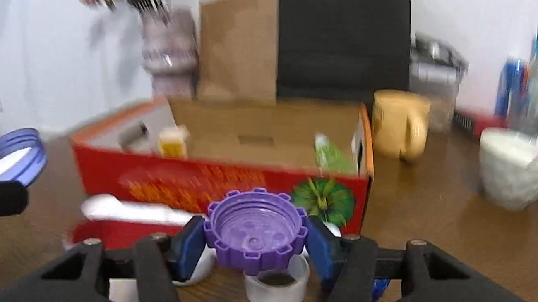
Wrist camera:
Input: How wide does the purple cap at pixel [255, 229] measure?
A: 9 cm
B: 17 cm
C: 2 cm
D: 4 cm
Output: D: 4 cm
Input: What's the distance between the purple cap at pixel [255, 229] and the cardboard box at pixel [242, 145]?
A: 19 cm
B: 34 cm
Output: B: 34 cm
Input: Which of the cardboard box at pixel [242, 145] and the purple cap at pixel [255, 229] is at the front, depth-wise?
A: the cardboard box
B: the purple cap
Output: B: the purple cap
